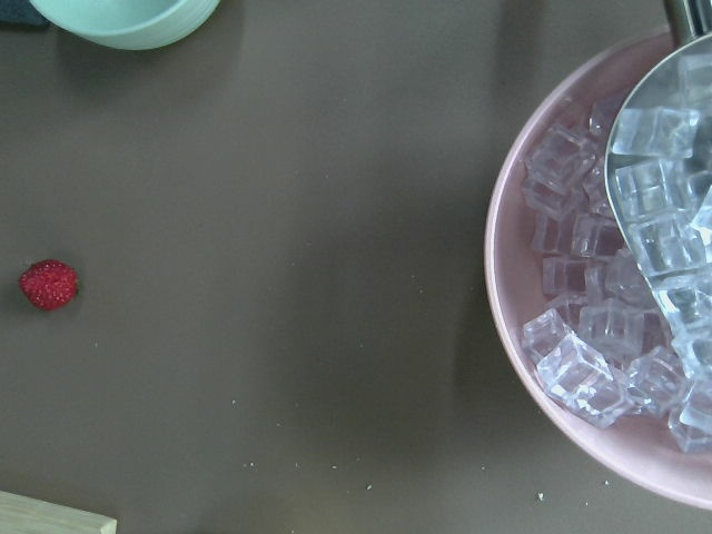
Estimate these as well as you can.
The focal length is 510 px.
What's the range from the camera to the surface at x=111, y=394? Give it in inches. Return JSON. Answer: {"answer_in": 13.1}
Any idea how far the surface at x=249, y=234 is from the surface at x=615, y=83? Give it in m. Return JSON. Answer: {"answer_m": 0.220}
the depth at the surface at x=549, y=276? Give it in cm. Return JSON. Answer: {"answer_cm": 28.7}
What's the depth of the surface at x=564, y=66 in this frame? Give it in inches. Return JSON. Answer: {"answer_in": 12.4}
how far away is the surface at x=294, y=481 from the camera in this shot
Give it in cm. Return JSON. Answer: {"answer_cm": 31.4}
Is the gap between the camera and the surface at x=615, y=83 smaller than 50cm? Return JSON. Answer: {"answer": true}
